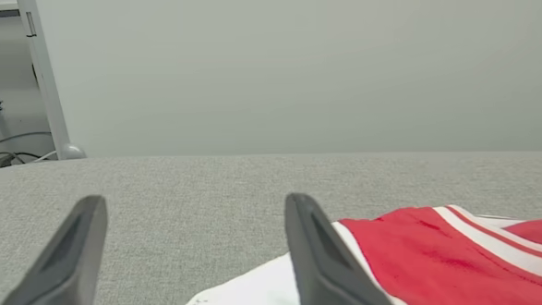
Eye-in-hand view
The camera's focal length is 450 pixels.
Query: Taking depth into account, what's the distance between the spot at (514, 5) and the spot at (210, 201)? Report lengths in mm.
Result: 452mm
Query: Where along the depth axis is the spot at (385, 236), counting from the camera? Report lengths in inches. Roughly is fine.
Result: 12in
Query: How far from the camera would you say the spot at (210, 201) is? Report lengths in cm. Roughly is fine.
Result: 35cm
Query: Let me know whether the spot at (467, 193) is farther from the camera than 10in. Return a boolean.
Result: true
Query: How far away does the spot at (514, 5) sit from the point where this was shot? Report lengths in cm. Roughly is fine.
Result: 59cm
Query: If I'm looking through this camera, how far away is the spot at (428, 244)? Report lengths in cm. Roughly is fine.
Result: 29cm
